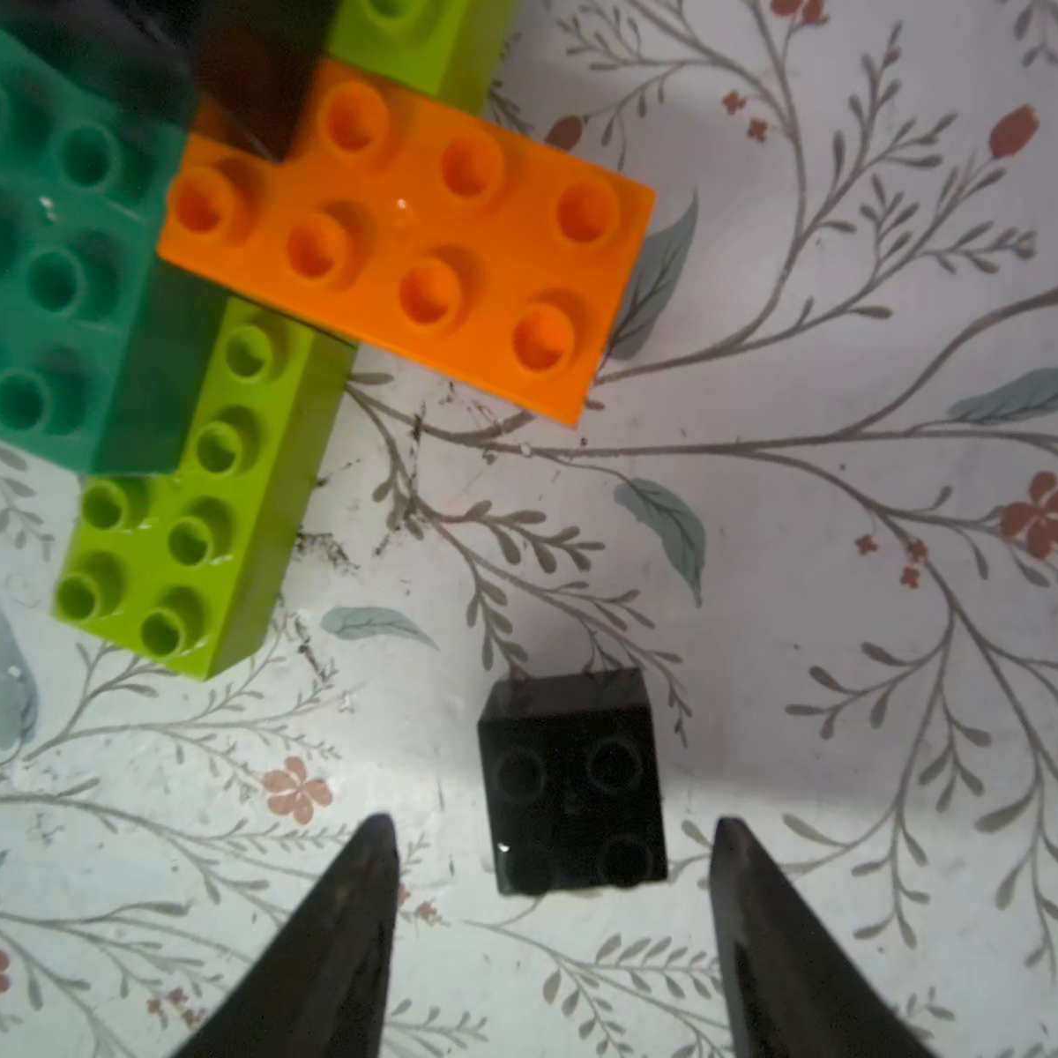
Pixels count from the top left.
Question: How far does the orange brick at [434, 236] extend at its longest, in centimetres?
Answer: 6.2

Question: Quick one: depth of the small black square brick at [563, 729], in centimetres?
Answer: 10.6

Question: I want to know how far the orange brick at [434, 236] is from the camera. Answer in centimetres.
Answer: 8.1

